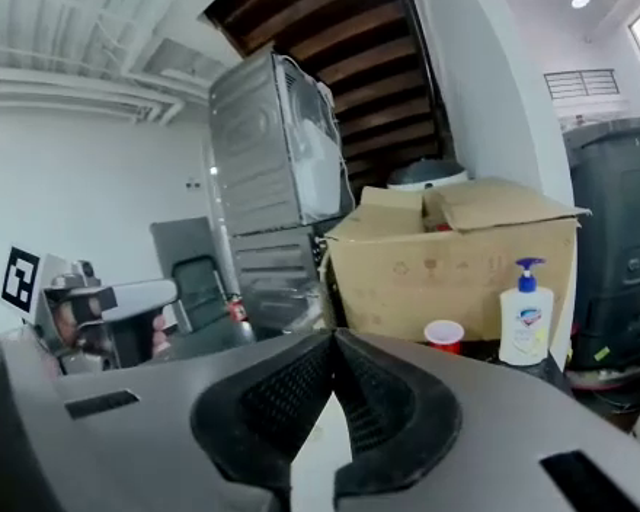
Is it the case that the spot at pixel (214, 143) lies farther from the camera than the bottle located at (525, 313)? yes
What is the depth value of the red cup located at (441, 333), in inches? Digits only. 15.3
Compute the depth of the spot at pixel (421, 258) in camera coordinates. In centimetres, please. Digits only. 40.6
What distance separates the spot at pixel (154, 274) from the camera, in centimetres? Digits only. 190.1
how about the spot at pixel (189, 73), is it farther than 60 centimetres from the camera yes
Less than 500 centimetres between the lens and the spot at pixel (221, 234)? yes
